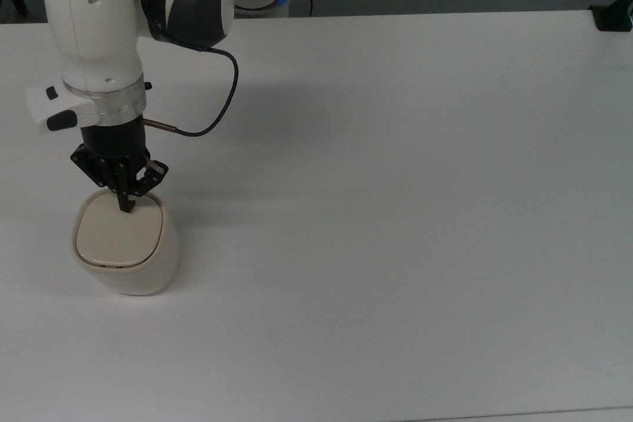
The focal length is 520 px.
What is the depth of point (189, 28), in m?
0.576
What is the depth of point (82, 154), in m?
0.692
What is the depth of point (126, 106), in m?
0.586
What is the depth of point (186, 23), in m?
0.574
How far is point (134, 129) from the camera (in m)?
0.625
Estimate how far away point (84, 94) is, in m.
0.560
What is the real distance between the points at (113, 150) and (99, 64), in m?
0.121
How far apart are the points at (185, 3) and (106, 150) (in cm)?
19.8
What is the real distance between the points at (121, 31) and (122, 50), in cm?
2.0
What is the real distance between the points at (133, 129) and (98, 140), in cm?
4.3
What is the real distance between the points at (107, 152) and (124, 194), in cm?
10.1
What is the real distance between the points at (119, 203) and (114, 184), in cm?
3.7
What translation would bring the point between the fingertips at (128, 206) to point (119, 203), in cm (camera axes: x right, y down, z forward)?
-0.5, -0.4, -2.0
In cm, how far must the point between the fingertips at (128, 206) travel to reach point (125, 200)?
2.7
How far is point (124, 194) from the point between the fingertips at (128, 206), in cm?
4.3
